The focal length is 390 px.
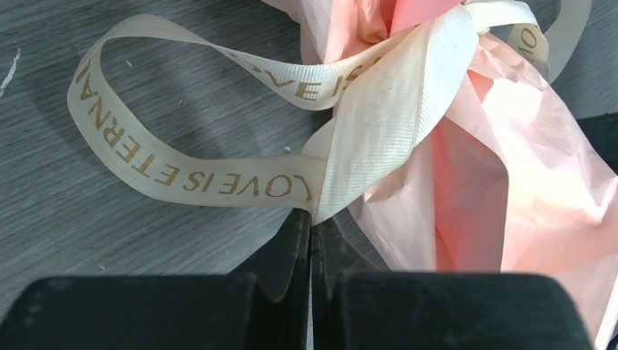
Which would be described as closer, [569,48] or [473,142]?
[473,142]

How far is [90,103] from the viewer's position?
0.478 feet

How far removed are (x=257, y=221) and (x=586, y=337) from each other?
6.58 inches

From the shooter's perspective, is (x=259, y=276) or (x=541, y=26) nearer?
(x=259, y=276)

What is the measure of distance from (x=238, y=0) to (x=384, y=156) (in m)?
0.103

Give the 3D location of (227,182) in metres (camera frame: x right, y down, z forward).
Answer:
(-0.035, 0.003, 0.169)

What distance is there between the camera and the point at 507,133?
15.8cm

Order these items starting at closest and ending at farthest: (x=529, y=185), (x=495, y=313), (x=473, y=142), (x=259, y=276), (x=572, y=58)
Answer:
(x=495, y=313), (x=259, y=276), (x=473, y=142), (x=529, y=185), (x=572, y=58)

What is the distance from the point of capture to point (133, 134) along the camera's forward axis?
15.7 cm

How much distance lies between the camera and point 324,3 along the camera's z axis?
0.117 meters

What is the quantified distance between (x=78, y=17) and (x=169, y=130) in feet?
0.178

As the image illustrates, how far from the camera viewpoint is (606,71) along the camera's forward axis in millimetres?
296

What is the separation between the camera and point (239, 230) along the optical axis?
18.8 cm

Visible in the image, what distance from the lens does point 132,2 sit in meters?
0.154

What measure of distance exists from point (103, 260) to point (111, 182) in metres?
0.034

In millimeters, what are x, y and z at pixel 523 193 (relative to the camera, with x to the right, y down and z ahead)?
(94, 8, 168)

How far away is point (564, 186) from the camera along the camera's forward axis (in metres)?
0.171

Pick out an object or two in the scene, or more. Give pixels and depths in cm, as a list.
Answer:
- table (45,245): 15.4 cm
- beige ribbon (205,184): 16.7 cm
